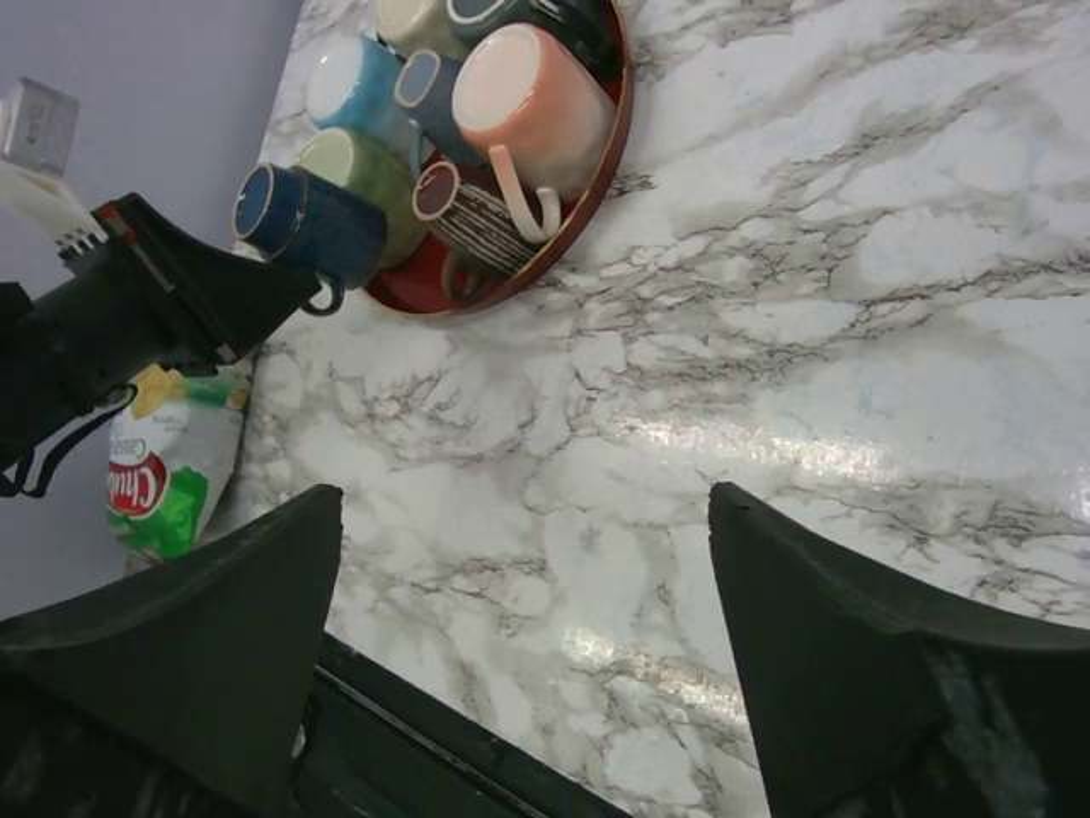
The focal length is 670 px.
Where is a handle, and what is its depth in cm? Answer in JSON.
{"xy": [535, 234], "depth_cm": 45.0}
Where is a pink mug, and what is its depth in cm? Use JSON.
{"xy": [532, 109], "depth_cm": 40.5}
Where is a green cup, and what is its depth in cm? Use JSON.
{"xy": [338, 154], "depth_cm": 50.4}
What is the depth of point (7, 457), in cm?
30.6
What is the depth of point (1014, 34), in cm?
33.5
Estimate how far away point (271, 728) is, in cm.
10.9
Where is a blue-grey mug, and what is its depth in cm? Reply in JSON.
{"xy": [304, 222], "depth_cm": 40.7}
